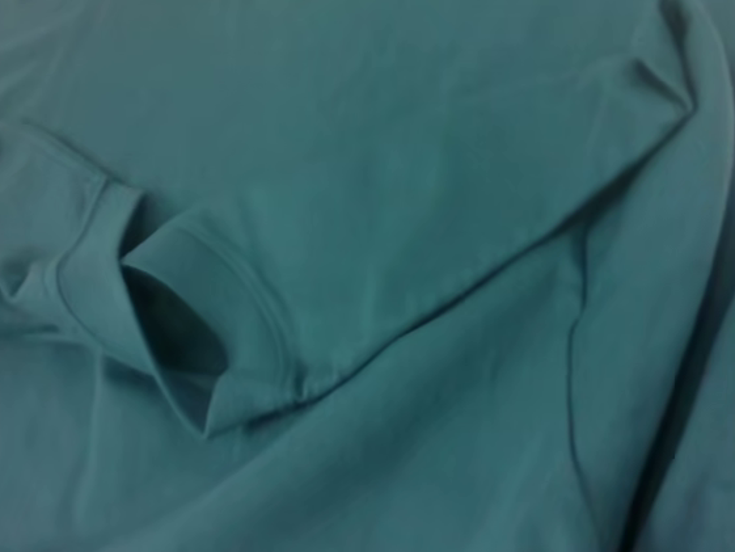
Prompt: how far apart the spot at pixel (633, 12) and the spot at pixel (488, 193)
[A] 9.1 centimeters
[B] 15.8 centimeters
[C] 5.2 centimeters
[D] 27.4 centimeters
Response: A

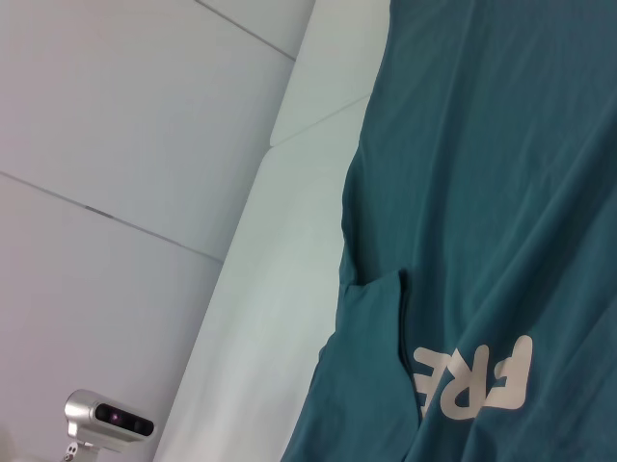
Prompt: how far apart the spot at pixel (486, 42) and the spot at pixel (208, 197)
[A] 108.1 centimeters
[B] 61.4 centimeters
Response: B

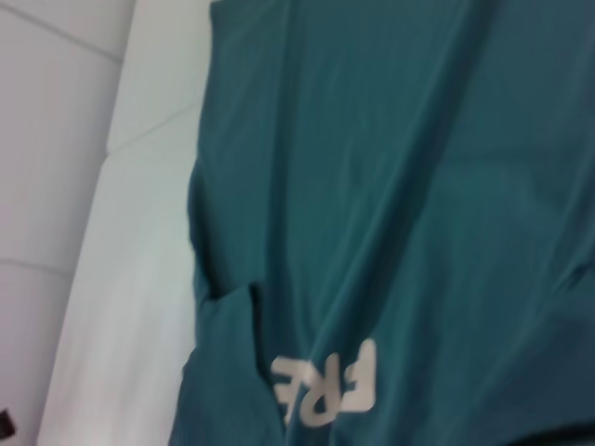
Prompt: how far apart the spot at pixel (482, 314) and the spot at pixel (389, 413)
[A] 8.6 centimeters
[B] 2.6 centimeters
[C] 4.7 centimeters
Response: A

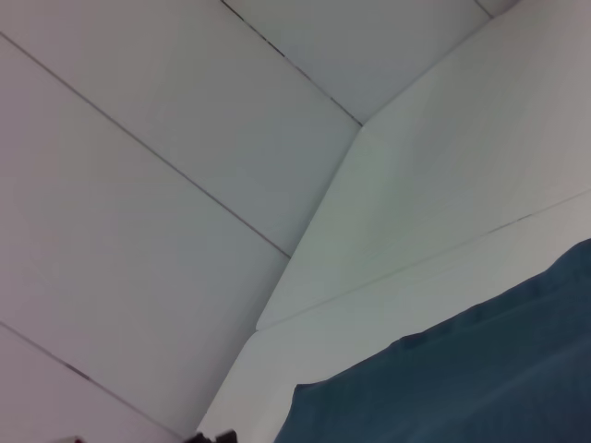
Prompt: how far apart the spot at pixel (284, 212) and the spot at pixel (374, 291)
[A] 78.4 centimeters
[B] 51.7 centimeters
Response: B

